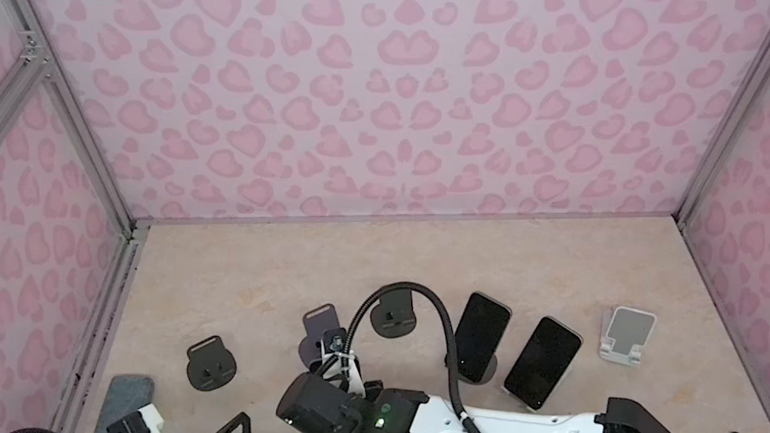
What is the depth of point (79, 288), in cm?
109.8
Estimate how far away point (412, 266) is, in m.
1.161
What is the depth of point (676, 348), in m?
1.034
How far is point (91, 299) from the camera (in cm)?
113.8
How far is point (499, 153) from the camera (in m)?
1.147
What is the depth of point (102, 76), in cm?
100.6
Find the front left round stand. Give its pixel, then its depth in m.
(209, 366), 0.961 m
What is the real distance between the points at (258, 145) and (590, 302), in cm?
69.6
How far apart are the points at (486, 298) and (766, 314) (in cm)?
53.8
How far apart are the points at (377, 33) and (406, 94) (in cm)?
12.1
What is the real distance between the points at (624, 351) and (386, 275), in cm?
44.8
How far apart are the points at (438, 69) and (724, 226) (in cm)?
65.3
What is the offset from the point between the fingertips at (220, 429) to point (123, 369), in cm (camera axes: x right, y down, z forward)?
-24.0, -2.8, 27.7
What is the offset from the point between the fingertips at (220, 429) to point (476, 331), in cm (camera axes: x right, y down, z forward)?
35.4, -10.1, 19.6
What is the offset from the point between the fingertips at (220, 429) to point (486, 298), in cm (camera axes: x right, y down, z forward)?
36.7, -15.4, 17.5
